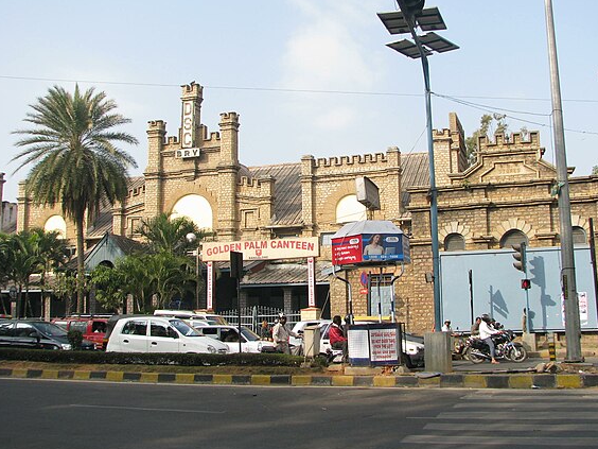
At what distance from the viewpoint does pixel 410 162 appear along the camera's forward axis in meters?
47.1

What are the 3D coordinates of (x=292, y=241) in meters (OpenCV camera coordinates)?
(-0.34, 0.84, 34.99)

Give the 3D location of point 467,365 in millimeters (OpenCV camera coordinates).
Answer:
(4819, 4044, 20263)

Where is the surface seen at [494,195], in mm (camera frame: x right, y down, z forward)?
(8729, -1277, 31434)

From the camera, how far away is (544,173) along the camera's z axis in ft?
102

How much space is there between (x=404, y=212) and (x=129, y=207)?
18.5 metres

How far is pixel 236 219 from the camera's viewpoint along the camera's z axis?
44458 mm

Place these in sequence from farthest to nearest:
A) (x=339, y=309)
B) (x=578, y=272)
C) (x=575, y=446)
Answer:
(x=339, y=309)
(x=578, y=272)
(x=575, y=446)

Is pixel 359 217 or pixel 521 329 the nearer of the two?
pixel 521 329

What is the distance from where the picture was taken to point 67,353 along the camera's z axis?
19538mm

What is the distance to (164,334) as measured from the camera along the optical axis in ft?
68.0

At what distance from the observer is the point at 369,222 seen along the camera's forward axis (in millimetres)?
17142

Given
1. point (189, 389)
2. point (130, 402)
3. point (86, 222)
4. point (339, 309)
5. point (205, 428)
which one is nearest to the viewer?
point (205, 428)

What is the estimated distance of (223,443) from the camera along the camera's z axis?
8.74 metres

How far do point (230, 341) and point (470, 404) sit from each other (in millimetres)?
11990

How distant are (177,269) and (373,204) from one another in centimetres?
2000

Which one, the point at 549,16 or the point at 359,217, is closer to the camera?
the point at 549,16

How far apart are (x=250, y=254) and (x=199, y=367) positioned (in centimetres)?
1838

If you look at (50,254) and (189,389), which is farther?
(50,254)

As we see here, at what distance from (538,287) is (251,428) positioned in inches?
848

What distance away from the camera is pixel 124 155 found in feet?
123

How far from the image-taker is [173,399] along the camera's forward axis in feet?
43.5

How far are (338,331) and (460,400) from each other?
6865 millimetres
